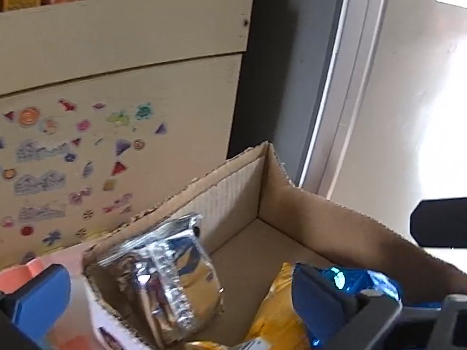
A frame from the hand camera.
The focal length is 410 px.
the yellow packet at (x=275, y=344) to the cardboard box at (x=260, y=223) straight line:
0.168 meters
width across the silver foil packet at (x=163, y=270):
0.058 meters
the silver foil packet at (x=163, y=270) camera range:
0.239 meters
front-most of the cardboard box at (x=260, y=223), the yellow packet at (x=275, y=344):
the yellow packet
